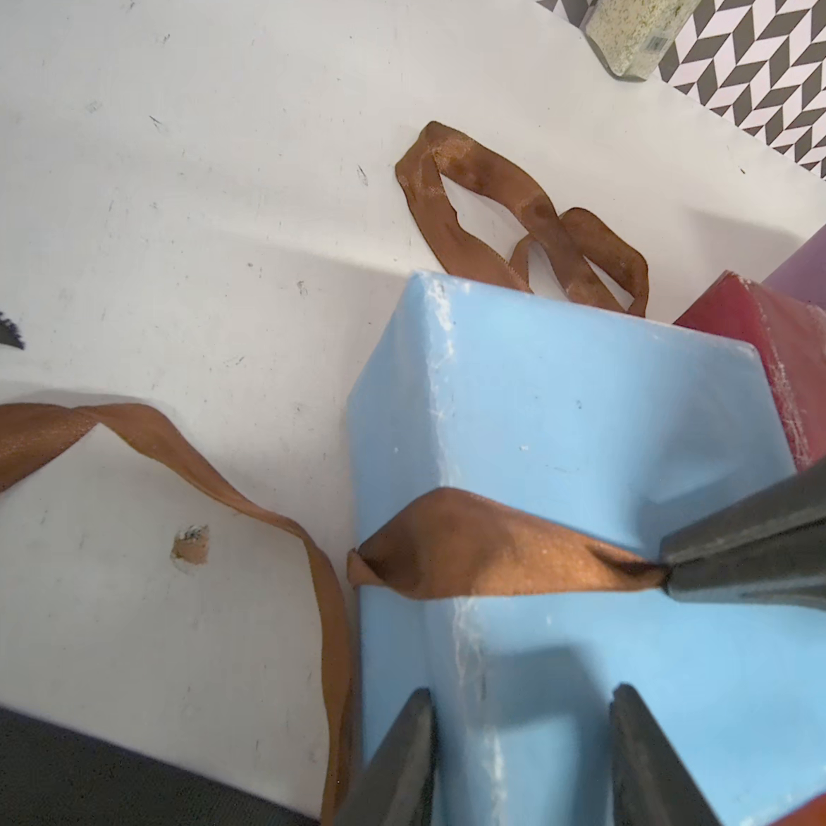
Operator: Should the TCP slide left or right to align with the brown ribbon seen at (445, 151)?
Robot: Left.
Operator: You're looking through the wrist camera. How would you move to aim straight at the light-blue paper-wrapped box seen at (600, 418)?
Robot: 3.1 cm right and 3.2 cm up.
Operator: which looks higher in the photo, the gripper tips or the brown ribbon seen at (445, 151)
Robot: The brown ribbon seen at (445, 151).
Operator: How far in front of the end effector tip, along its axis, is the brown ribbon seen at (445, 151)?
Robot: 22.1 cm.
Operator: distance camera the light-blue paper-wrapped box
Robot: 12.6 cm.
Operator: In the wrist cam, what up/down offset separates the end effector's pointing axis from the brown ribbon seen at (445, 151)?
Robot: 9.4 cm up.
